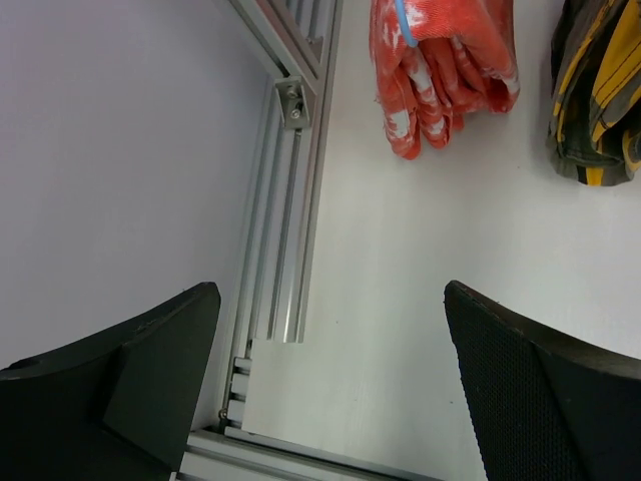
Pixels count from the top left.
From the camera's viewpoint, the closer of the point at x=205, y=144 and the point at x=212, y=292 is the point at x=212, y=292.
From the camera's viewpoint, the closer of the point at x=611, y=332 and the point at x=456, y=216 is the point at x=611, y=332.
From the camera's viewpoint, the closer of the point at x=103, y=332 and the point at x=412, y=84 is the point at x=103, y=332.
